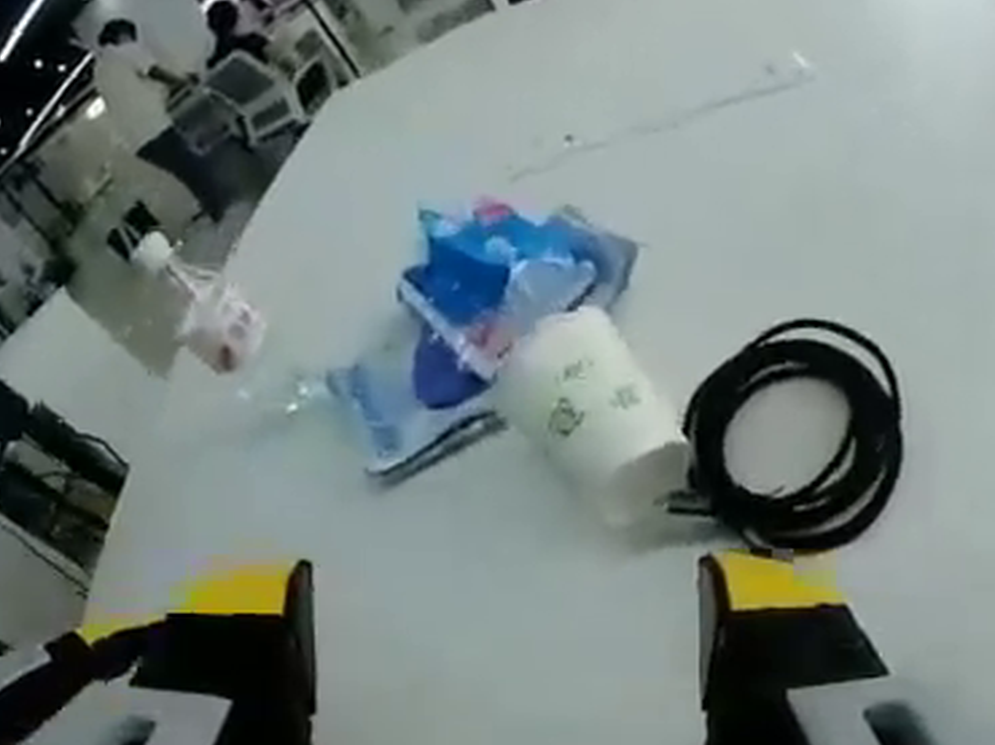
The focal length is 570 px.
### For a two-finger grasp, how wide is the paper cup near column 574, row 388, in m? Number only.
0.055

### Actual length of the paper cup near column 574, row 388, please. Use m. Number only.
0.096

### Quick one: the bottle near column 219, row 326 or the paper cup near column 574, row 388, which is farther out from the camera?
bottle

